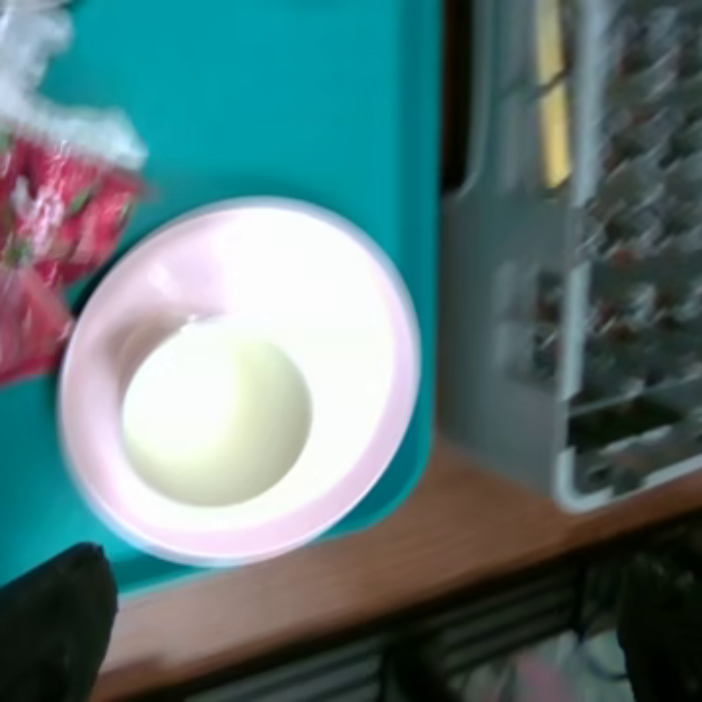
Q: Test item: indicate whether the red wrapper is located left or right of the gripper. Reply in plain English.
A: Left, judging by the image.
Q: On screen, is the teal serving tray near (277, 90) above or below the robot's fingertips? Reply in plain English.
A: In the photo, the teal serving tray near (277, 90) is above the robot's fingertips.
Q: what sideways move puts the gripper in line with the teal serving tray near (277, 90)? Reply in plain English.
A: Something like 4.4 centimetres to the left.
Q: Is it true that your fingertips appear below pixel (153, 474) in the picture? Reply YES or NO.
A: YES.
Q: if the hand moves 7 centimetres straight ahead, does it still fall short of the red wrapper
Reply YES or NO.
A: YES
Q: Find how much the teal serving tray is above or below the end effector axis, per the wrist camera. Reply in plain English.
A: Shift 5.2 centimetres up to line up.
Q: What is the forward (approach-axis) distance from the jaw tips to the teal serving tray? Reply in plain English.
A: The teal serving tray is 26.3 centimetres ahead.
